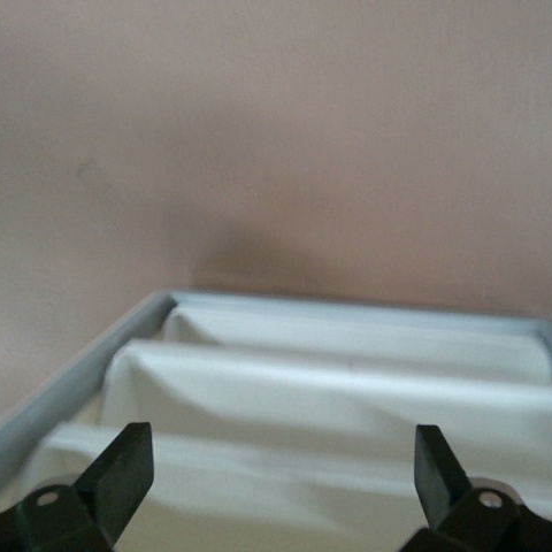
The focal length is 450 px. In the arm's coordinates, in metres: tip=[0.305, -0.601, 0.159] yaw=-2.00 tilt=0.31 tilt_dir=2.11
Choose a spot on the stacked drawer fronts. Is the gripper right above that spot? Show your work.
Stacked drawer fronts: pixel (343, 397)
Where the gripper would land: (337, 290)
Gap right in the picture ~ 0.014 m
Gap up in the picture ~ -0.029 m
Picture right, in the arm's axes = (cos(yaw), sin(yaw)) = (cos(-2.00), sin(-2.00)) = (-0.416, -0.909)
Picture up, in the arm's axes = (-sin(yaw), cos(yaw)) = (0.909, -0.416)
Move = gap right * picture right + gap up * picture up = 0.014 * (-0.416, -0.909) + (-0.029) * (0.909, -0.416) = (-0.032, -0.001) m
Target = tip + move = (0.305, -0.601) + (-0.032, -0.001) = (0.273, -0.602) m
Distance to move = sqrt((-0.032)**2 + (-0.001)**2) = 0.032 m
Lined up (within 0.02 m)? 0.032 >= 0.02, so no
